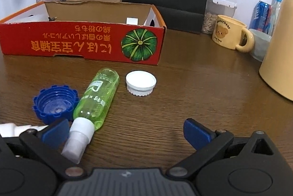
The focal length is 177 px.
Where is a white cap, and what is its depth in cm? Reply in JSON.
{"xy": [141, 83], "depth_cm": 23.6}
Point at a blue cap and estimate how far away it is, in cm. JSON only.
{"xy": [55, 104], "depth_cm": 19.4}
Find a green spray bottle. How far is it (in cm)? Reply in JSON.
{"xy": [96, 98], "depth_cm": 18.1}
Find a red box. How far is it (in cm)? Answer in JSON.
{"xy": [79, 45], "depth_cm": 29.6}
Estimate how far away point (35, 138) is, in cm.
7.6
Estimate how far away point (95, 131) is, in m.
0.18
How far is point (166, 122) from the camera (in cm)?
20.1
